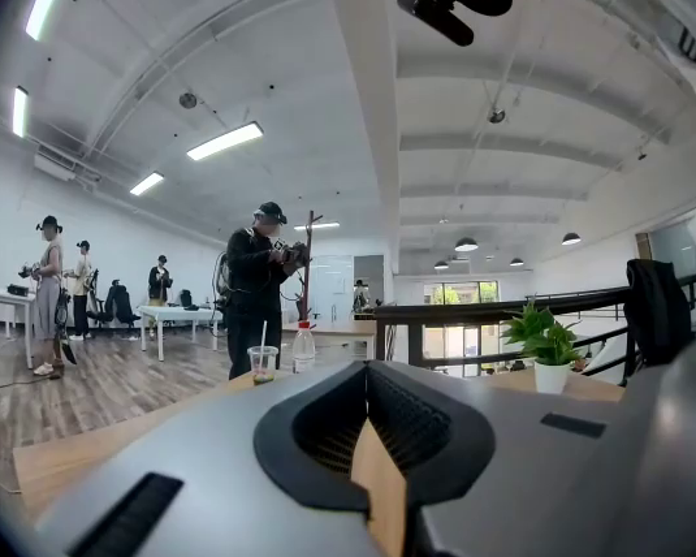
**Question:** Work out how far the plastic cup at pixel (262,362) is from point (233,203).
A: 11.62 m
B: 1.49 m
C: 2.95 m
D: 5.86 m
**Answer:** D: 5.86 m

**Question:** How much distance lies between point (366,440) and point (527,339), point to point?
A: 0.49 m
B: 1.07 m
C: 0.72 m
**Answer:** A: 0.49 m

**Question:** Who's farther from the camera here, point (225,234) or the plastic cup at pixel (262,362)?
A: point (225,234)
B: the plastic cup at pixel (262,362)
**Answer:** A: point (225,234)

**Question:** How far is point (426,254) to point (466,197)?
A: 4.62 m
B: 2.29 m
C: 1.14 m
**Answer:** B: 2.29 m

